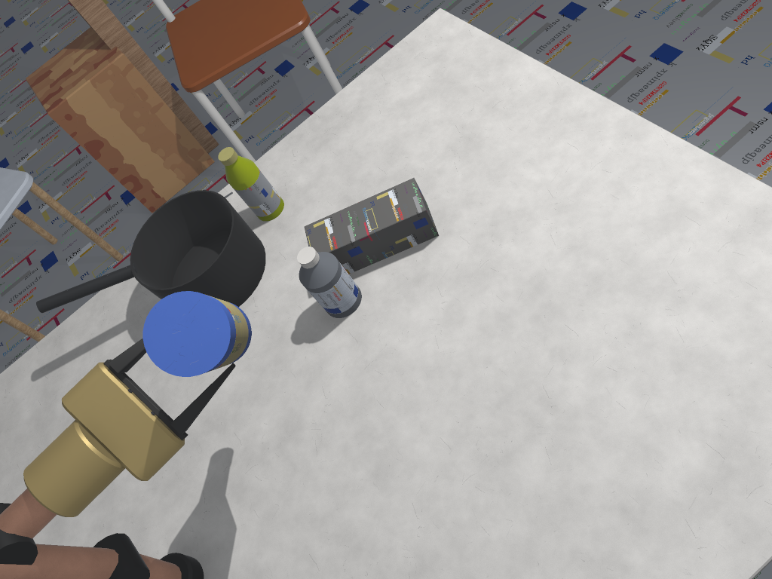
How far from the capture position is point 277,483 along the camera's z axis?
3.233 feet

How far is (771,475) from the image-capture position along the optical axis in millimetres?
775

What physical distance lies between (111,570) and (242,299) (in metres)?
0.49

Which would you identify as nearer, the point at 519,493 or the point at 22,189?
the point at 519,493

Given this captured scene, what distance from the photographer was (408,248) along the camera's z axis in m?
1.11

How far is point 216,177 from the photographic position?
2.52m

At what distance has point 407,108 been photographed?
1.28 metres

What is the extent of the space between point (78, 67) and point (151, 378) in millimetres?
1464

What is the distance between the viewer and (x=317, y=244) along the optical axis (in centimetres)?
109.2

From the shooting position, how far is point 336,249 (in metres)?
1.07

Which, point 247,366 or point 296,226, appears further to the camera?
point 296,226

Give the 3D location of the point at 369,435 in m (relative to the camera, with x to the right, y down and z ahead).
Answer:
(-0.023, 0.207, 0.973)

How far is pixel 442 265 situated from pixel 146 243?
1.736 feet

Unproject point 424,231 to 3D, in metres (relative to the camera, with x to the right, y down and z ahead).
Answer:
(0.060, -0.093, 1.089)

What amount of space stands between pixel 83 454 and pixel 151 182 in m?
1.92

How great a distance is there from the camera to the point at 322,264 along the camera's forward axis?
1009mm

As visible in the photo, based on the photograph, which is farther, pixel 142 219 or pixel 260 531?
pixel 142 219
